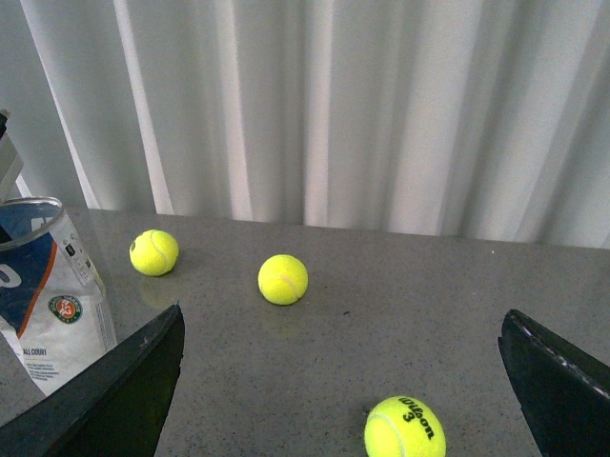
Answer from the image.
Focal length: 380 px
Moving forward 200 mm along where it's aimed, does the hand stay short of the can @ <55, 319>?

no

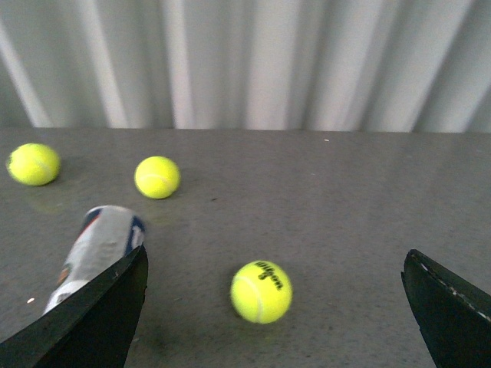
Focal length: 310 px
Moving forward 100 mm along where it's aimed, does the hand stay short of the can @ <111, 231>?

yes

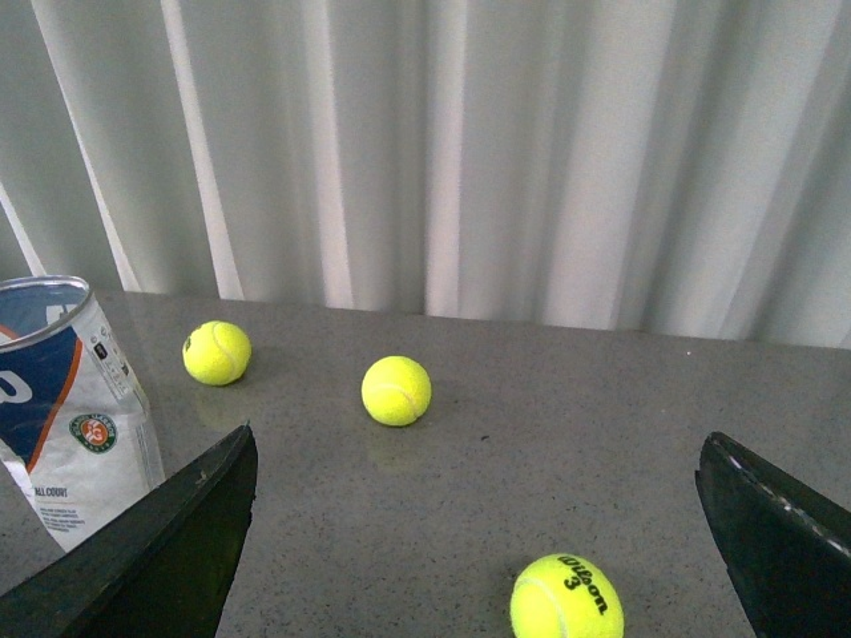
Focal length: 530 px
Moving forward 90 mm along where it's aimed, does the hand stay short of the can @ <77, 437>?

yes

